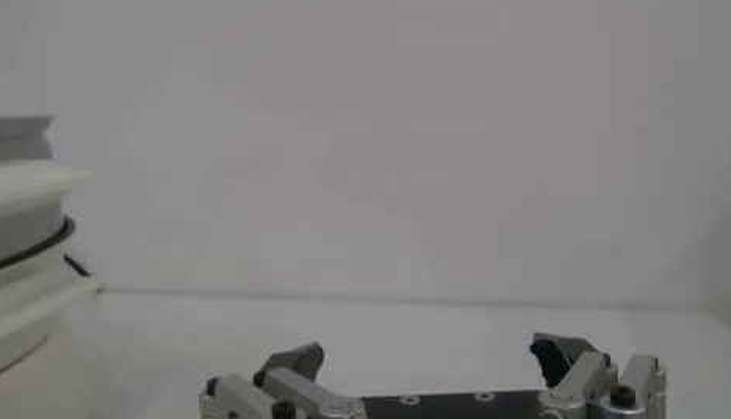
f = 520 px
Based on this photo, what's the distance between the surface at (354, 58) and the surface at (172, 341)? ~0.342 m
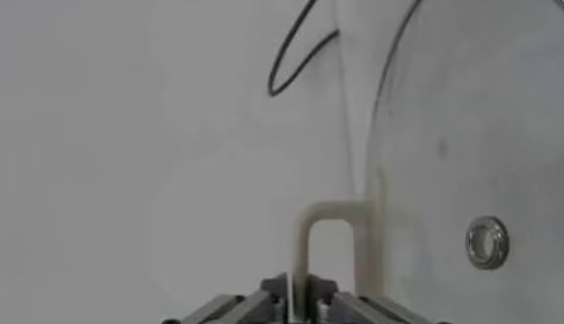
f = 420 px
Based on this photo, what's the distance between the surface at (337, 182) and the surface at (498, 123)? ~0.349 m
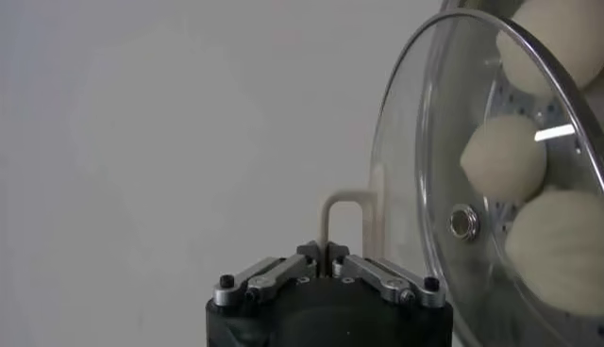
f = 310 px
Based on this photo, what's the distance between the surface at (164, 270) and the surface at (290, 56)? ~0.425 m
